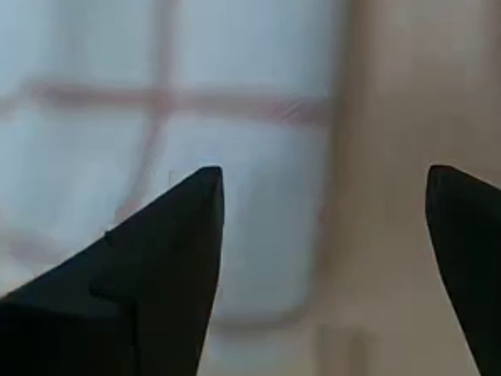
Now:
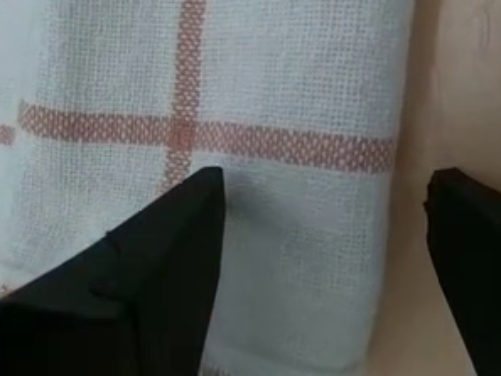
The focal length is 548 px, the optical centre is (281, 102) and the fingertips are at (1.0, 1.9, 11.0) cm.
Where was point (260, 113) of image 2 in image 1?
[226, 81]
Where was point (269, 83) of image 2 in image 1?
[232, 55]
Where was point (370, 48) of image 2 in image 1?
[314, 24]
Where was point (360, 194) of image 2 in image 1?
[307, 146]
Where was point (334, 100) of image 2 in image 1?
[286, 68]
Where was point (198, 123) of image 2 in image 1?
[175, 91]
